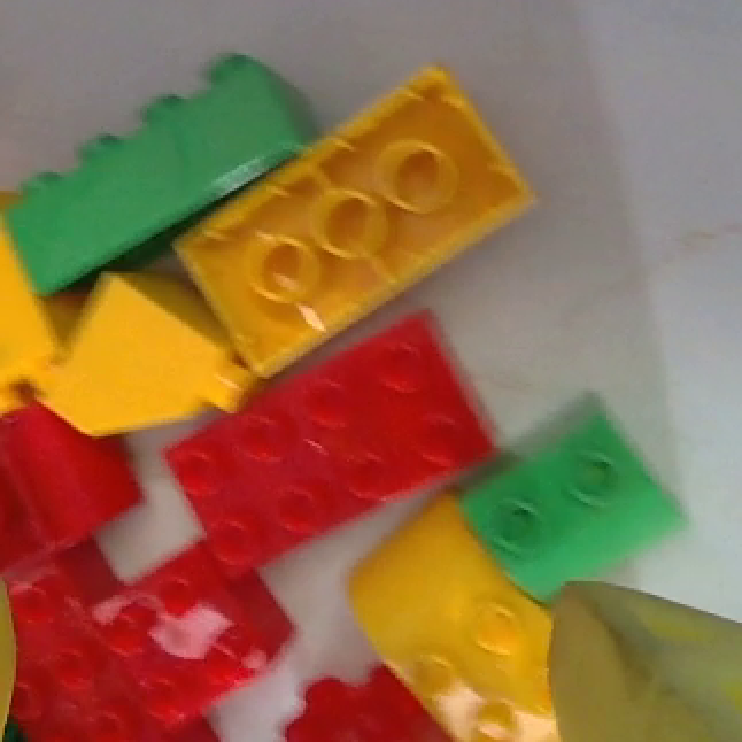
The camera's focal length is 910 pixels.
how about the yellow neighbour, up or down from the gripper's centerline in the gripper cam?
down
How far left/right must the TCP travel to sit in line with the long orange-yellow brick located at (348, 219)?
right: 0.013 m
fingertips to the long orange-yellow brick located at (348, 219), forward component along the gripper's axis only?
0.097 m
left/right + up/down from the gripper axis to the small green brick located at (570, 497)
right: 0.051 m; down: 0.030 m
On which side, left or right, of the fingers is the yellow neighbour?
right
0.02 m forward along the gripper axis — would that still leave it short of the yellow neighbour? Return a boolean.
true
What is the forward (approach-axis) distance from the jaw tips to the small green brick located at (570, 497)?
0.058 m
